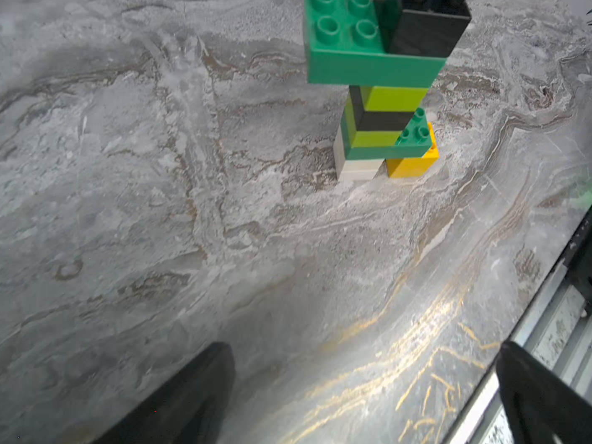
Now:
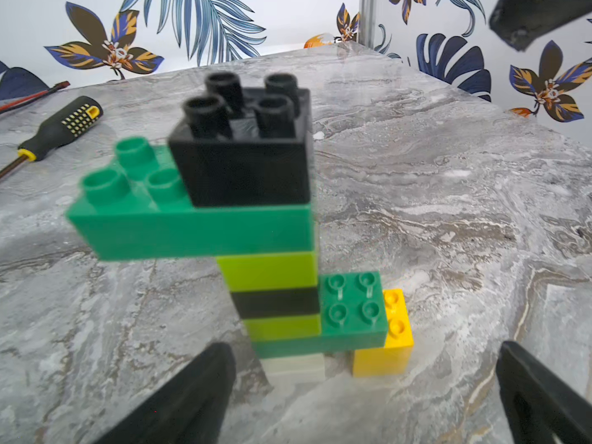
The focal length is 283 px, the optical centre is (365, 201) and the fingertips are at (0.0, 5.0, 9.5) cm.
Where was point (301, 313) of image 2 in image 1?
[392, 130]
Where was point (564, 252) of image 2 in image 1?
[530, 106]
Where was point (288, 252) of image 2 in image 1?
[415, 87]
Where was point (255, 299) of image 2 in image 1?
[374, 117]
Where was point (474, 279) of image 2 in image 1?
[468, 120]
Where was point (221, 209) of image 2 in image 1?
[399, 56]
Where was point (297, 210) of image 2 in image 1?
[438, 63]
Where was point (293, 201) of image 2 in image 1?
[439, 57]
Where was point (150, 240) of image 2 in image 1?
[349, 72]
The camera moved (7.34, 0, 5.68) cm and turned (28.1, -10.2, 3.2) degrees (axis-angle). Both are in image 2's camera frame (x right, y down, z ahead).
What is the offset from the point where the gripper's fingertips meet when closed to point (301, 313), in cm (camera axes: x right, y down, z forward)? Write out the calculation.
Same point in image 1: (392, 130)
Lens distortion: small
Corrected for the turn = (392, 130) rotated by (-28.1, 10.2, -3.2) degrees = (445, 269)
Shift in x = 445 - 301 = 144 px
Pixels from centre = 445 - 365 = 80 px
Depth = (focal length * move right - pixels from centre * move ahead) / shift = (283 * 7.34 - 80 * 5.68) / 144 = (2077.22 - 454.4) / 144 = 1622.82 / 144 = 11.3 cm
Right of the camera: about -2.6 cm
Down from the camera: about 4.2 cm
Offset = (right, down, depth) - fingertips = (-2.6, 4.2, 11.3) - (0.0, 5.0, 9.5) = (-2.6, -0.8, 1.8) cm
Would closing now pinch that exact spot? no
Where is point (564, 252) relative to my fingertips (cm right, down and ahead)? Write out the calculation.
Same point in image 1: (530, 106)
Lens distortion: small, but non-square pixels can throw off triangulation
Depth: about 24.4 cm
Right of the camera: about 17.2 cm
Down from the camera: about 4.1 cm
Offset = (right, down, depth) - fingertips = (17.2, 4.1, 24.4) - (0.0, 5.0, 9.5) = (17.2, -0.9, 14.9) cm
Would closing now pinch that exact spot? no
